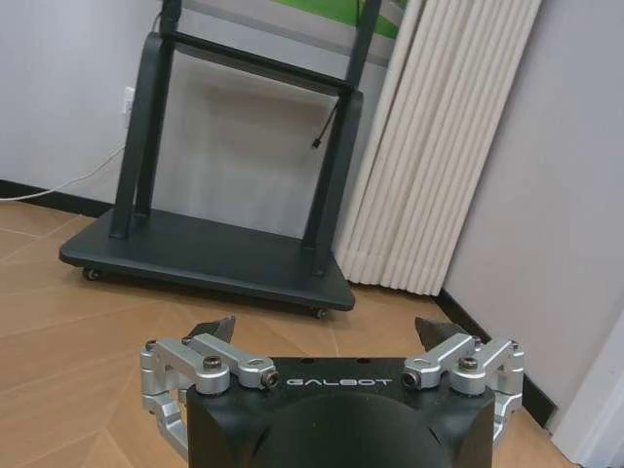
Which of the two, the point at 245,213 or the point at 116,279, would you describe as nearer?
the point at 116,279

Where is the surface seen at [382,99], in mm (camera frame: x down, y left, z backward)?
(-396, -220, -1100)

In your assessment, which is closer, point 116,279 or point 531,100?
point 116,279

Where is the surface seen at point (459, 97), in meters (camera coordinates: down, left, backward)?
(-0.403, -0.444, -1.102)

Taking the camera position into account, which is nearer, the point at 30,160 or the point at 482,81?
the point at 482,81

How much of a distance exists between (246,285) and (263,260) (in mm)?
169

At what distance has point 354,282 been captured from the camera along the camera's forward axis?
1229 millimetres

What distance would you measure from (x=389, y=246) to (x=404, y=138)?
33.5 centimetres

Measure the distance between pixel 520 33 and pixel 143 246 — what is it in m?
1.17

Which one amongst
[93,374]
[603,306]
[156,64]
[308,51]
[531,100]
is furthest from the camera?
[308,51]

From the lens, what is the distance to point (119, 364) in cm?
67.0

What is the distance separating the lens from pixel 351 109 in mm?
998

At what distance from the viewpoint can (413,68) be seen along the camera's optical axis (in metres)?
1.07

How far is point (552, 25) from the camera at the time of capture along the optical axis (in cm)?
103.8

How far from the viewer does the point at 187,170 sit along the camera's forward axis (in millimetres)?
1244

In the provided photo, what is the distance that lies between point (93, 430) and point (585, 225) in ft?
3.32

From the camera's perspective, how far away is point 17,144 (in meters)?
1.18

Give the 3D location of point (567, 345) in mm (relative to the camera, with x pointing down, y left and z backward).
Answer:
(238, -573, -830)

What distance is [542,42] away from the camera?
41.71 inches

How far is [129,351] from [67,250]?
292mm

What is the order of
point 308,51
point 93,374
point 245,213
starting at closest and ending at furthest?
point 93,374
point 308,51
point 245,213

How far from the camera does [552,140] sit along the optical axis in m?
0.97

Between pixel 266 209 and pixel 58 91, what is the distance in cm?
71.8
